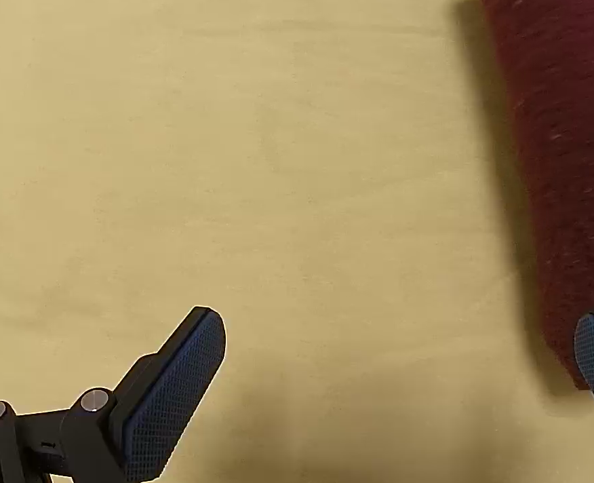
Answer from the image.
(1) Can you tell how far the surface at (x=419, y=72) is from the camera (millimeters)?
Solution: Approximately 204 mm
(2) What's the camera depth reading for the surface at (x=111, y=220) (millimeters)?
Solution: Approximately 211 mm
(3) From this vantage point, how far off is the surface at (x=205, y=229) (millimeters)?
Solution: Approximately 203 mm
